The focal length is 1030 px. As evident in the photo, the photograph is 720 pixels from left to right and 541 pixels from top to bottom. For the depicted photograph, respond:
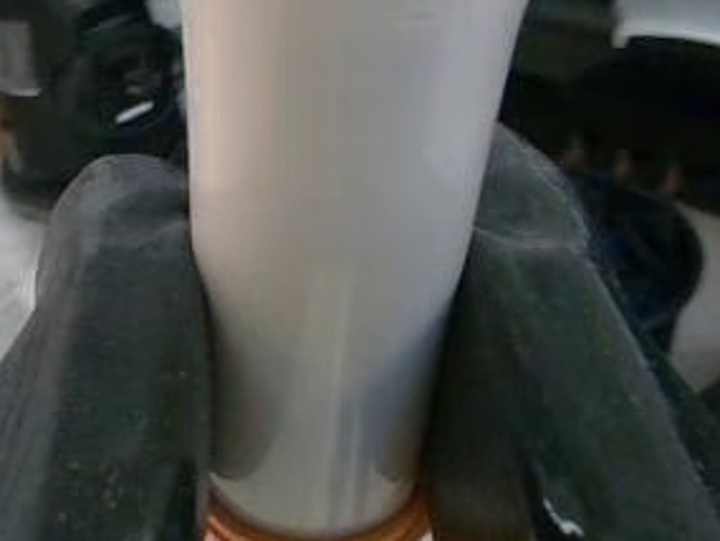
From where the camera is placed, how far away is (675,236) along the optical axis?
3.416 ft

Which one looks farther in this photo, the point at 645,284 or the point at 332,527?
the point at 645,284

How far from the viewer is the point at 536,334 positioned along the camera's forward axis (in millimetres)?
73

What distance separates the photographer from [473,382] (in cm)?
7.6

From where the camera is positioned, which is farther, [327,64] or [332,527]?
[332,527]

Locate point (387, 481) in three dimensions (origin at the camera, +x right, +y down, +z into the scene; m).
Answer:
(0.002, 0.017, 0.087)

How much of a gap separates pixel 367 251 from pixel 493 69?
0.015 metres

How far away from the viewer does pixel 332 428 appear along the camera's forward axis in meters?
0.082

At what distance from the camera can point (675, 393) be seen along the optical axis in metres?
0.069

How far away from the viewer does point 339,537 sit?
0.302 ft

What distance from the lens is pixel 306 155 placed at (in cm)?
6.5

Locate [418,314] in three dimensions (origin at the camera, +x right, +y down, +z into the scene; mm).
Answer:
(4, 3, 77)

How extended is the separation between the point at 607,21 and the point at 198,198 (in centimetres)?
98.7

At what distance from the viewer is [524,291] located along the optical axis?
0.250ft

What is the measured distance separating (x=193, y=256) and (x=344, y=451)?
0.020 metres
